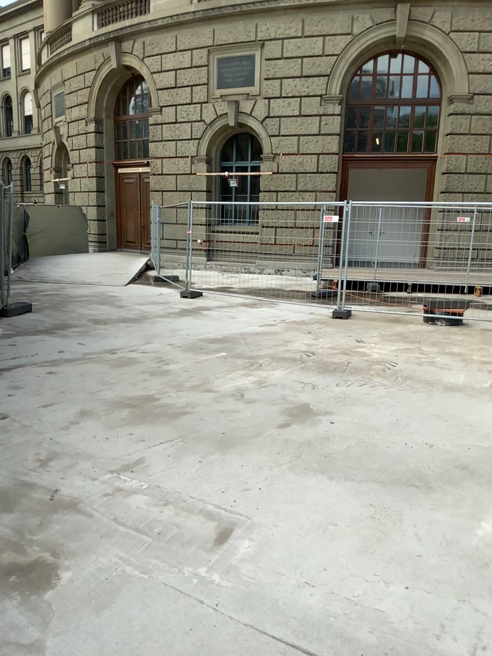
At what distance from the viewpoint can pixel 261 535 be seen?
2539mm

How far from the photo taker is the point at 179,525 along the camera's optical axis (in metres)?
2.60

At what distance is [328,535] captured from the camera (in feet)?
8.44

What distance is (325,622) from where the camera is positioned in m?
2.00

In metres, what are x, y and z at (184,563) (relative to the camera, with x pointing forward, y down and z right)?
(2.30, 1.00, -0.26)

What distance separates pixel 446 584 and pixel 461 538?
411mm

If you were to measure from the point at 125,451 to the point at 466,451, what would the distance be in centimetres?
228

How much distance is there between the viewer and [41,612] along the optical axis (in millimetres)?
2002

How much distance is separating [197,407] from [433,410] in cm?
195

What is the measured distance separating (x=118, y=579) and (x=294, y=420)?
2167 mm

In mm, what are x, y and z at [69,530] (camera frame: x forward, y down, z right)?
(2525, 949, -826)

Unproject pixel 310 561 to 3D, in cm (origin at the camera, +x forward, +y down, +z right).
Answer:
(236, 102, 27)

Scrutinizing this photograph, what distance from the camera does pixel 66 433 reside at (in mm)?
3721

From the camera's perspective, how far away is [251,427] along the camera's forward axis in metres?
3.95

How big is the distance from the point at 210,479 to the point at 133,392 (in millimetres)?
1776

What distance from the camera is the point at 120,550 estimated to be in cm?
238

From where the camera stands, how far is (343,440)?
3.77 m
